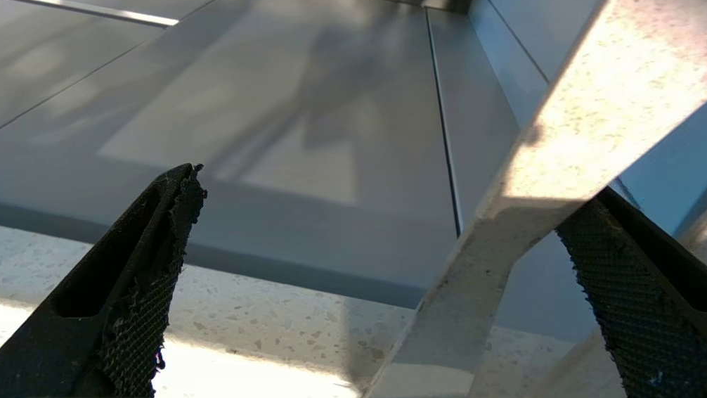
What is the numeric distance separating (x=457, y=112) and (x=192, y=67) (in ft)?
0.793

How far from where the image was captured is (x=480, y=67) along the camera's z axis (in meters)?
0.524

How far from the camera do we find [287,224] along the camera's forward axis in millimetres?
255

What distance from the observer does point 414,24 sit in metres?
0.639

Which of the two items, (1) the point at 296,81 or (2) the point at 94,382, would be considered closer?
(2) the point at 94,382

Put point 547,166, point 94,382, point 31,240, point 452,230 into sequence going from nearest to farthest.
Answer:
point 94,382 → point 547,166 → point 31,240 → point 452,230

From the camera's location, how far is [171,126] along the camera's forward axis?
318 mm

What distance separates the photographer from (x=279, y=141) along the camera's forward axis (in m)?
0.326

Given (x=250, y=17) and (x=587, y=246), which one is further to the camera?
(x=250, y=17)

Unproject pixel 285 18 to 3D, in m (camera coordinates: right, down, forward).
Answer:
(-0.087, -0.228, 0.571)

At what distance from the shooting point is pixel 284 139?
1.080 ft

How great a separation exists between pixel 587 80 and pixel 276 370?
0.130 meters

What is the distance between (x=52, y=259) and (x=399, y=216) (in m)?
0.181

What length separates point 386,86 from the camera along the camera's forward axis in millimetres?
439

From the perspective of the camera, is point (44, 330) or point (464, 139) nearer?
point (44, 330)

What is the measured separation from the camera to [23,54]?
0.375 meters

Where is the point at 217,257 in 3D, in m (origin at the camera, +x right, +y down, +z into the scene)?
(-0.069, 0.030, 0.226)

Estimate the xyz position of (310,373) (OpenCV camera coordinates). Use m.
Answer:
(-0.015, 0.061, 0.159)

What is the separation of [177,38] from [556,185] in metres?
0.454

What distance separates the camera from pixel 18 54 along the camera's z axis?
1.227 feet

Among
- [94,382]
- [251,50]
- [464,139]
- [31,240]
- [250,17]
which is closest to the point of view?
[94,382]

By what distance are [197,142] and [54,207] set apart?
0.327ft

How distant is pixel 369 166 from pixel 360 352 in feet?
0.559
